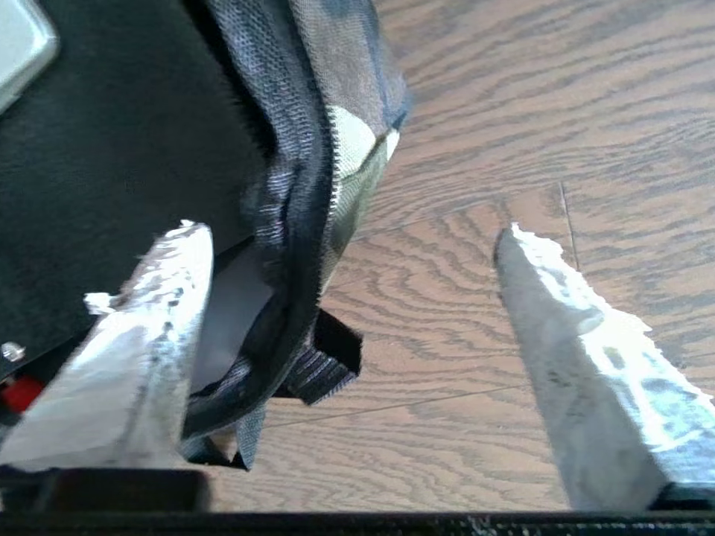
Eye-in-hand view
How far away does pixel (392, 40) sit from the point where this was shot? Depth: 25.4 centimeters.
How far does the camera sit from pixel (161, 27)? 12.7 centimeters from the camera.
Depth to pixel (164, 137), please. 13.8 centimeters, roughly.
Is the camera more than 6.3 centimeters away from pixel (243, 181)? yes
